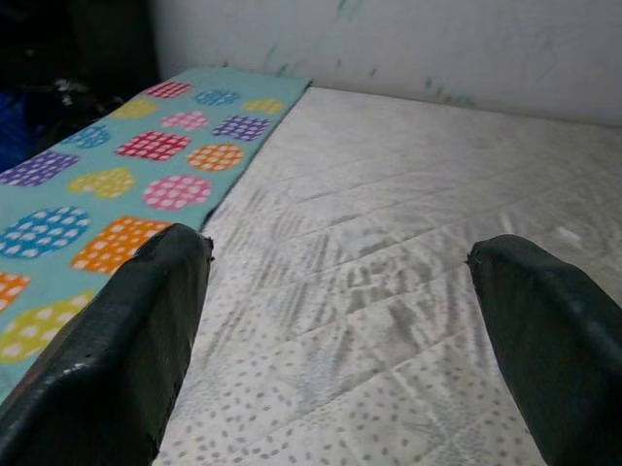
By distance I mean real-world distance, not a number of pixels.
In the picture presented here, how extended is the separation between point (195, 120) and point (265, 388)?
782 mm

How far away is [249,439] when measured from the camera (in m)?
0.411

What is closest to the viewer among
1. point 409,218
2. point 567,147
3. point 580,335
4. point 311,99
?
point 580,335

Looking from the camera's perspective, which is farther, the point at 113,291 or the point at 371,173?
the point at 371,173

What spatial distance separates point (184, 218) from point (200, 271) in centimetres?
63.8

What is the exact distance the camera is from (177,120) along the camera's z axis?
3.369ft

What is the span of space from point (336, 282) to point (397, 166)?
415mm

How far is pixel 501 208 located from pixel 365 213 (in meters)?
0.281

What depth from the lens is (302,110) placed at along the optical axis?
114.9cm

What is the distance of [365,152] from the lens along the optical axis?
3.135ft

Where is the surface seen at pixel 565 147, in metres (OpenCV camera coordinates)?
(0.683, -0.220, 1.064)

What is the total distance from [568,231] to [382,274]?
0.400 meters

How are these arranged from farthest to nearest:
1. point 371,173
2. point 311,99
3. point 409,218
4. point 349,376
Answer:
point 311,99 → point 371,173 → point 409,218 → point 349,376

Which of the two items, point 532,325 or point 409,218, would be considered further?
point 409,218

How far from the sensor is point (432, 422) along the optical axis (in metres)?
0.435

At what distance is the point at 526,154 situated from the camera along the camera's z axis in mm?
1008

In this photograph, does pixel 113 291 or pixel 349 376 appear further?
pixel 349 376

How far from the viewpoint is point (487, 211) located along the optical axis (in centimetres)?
78.4

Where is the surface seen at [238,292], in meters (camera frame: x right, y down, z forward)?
(-0.104, 0.092, 0.573)

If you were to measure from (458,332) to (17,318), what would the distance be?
1.893 ft

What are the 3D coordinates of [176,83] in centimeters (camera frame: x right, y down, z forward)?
(-41.8, -45.2, 123.6)

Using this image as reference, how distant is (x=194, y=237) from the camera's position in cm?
9.3

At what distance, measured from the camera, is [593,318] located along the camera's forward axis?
0.063m
